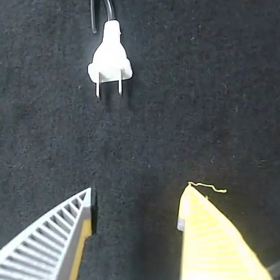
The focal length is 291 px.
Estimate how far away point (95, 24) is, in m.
0.18
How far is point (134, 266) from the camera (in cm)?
14.3
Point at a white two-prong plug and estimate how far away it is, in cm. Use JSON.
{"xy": [110, 63], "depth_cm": 16.3}
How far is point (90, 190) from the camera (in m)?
0.13
